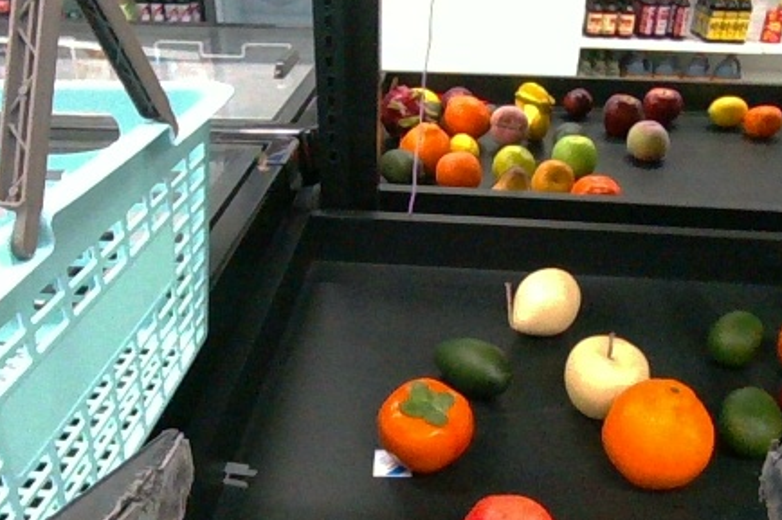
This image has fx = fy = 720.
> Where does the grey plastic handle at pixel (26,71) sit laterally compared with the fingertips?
left by 15.9 cm
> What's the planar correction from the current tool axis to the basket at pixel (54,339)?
left by 17.8 cm and down by 11.3 cm
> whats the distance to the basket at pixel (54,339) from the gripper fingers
29.7 cm
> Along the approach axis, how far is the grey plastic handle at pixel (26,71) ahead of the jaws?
21.1 cm
